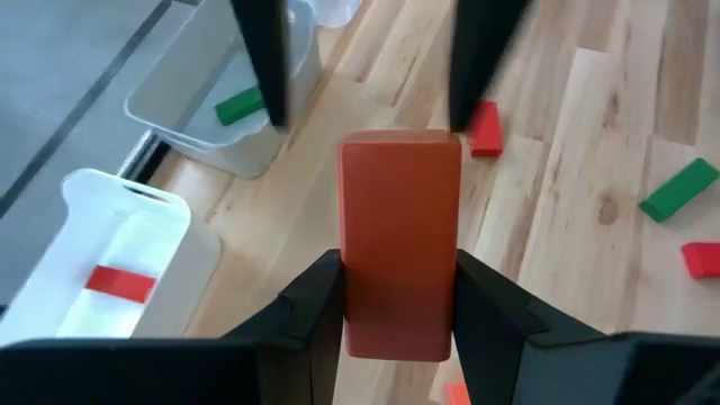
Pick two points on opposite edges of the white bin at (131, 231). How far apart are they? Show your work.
Physical size ≈ 14.2 cm
Opposite edges: (46, 251), (190, 316)
Size in the image = √((190 - 46)² + (316 - 251)²) = 158 px
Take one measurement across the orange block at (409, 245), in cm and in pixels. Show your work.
Physical size ≈ 2.8 cm
Opposite edges: (341, 245), (456, 245)
Size in the image = 456 - 341 = 115 px
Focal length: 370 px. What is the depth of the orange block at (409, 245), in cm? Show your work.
Distance from the camera = focal length × physical size / size in the image = 370 × 2.8 / 115 = 9.0 cm
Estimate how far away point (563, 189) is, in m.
0.359
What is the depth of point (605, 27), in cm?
43.7
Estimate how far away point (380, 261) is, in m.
0.092
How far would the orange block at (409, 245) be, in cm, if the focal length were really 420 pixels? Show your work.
Distance from the camera = focal length × physical size / size in the image = 420 × 2.8 / 115 = 10.2 cm
